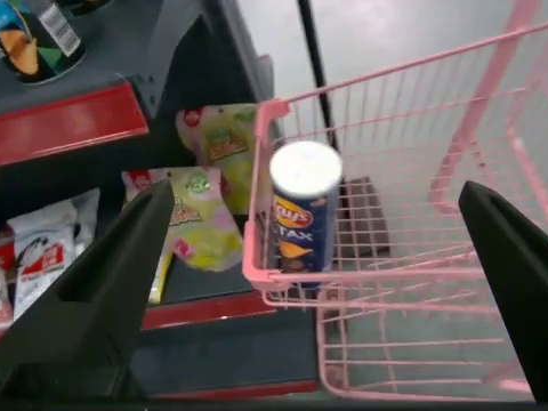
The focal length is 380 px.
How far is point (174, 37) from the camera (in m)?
0.39
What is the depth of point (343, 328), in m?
0.94
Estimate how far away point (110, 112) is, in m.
0.32
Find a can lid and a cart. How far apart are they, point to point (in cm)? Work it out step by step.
Can lid: pixel (306, 169), depth ~ 36.3 cm
Cart: pixel (528, 130), depth ~ 141.2 cm
Gap across the image ~ 90.2 cm
Depth gap = 141.2 - 36.3 = 104.9 cm
Total distance = sqrt(gap across the image**2 + depth gap**2) = sqrt(90.2**2 + 104.9**2) = 138.3 cm
